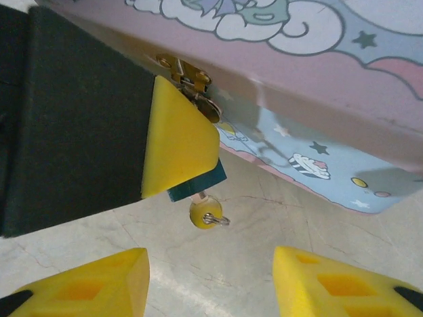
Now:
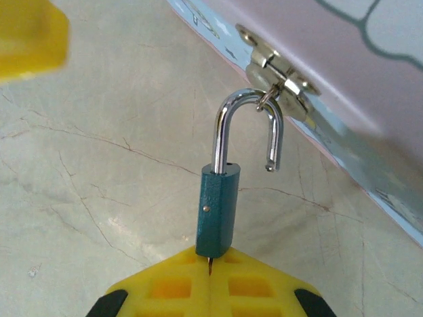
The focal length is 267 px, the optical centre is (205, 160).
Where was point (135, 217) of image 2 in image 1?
[160, 231]
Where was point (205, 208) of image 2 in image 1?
moved
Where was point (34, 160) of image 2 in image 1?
hidden
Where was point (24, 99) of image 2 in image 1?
hidden
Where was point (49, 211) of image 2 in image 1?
[102, 238]
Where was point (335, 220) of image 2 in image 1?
[287, 209]
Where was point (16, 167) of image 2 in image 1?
hidden
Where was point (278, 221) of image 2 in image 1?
[252, 216]
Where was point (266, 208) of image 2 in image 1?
[243, 210]
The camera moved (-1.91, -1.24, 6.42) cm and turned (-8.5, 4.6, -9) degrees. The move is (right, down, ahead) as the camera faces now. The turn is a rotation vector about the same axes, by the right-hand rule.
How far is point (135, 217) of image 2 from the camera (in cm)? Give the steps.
In image 1: (160, 231)
Lens distortion: small
With the camera's turn undone = (160, 231) rotated by (8.5, -4.6, 9) degrees = (132, 182)
Parallax in y = 182 − 217 = -35 px
Pixels from centre = 182 − 160 = 22 px
Depth = (focal length × move down − pixels from centre × move ahead) ÷ parallax = (267 × (-1.24) − 22 × 6.42) ÷ (-35) = (-331.08 − 141.24) ÷ (-35) = -472.32 ÷ (-35) = 13.5 cm
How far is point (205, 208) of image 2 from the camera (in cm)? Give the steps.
In image 1: it moved, so can't triangulate
Depth by eye ≈ 7.4 cm
